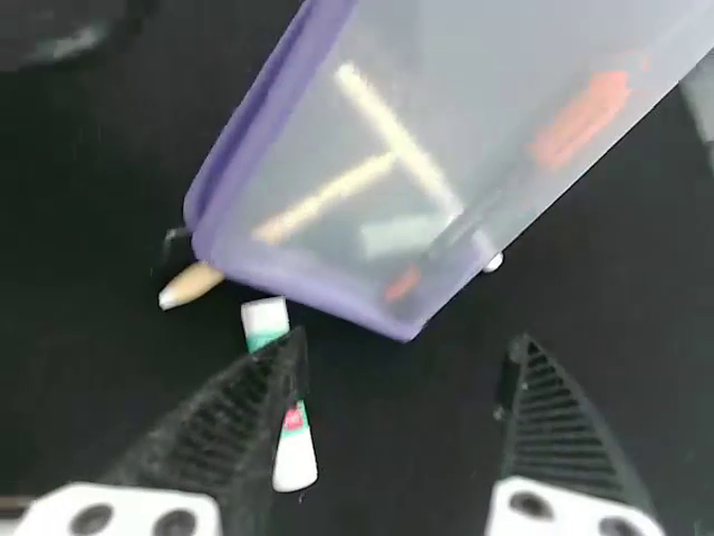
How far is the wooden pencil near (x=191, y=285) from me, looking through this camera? 0.220 metres
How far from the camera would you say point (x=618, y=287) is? 0.351 metres
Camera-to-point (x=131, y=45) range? 0.233 metres
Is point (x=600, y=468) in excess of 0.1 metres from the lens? Nope
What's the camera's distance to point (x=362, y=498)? 0.250 metres
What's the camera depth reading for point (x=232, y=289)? 0.236 metres
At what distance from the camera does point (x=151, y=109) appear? 0.233 metres
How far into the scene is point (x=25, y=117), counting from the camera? 0.209 metres
